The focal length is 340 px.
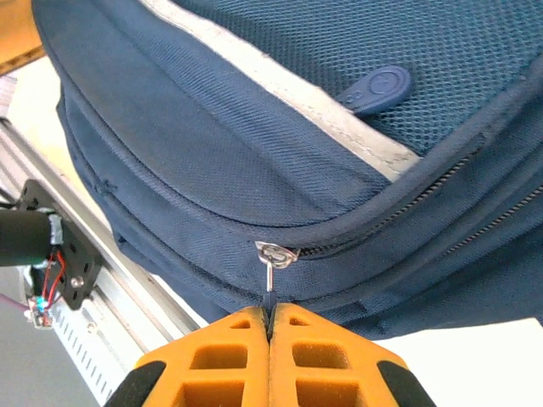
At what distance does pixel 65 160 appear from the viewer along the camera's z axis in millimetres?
411

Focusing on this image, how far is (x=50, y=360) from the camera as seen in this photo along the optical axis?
1.265ft

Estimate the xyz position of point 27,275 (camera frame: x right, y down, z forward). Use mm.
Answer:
(-317, 97, 434)

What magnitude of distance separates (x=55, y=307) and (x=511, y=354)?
0.437 m

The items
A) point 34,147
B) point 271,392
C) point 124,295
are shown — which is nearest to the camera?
point 271,392

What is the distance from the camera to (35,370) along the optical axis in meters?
0.403

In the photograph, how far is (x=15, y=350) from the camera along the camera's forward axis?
0.432 metres

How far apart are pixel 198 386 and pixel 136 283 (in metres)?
0.287

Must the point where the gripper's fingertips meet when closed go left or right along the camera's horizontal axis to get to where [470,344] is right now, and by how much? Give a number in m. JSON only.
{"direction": "right", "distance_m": 0.104}

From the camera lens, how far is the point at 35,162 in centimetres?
45.4

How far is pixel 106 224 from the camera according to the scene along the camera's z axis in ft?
1.161

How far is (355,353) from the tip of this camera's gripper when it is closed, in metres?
0.032

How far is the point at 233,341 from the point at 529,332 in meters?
0.162

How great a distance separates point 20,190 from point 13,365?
23.3 cm

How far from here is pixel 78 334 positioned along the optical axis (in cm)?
35.9

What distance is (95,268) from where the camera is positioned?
346mm

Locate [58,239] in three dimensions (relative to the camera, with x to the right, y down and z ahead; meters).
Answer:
(-0.240, 0.043, 0.376)

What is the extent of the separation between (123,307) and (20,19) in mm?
248

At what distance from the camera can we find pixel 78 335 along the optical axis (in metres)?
0.359

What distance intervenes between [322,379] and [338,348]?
0.013m

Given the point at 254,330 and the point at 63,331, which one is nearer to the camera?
the point at 254,330

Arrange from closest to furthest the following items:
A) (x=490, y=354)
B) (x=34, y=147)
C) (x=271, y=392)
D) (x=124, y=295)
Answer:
(x=271, y=392) < (x=490, y=354) < (x=124, y=295) < (x=34, y=147)

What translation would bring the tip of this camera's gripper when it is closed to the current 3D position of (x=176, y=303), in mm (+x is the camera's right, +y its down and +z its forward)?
(-80, 54, 193)

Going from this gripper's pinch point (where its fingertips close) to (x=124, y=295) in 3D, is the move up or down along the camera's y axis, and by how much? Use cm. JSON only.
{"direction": "down", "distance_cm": 5.8}

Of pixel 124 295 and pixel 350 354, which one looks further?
pixel 124 295

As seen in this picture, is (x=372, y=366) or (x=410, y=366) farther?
(x=410, y=366)

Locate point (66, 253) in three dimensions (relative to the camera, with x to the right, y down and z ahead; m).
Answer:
(-0.227, 0.059, 0.371)
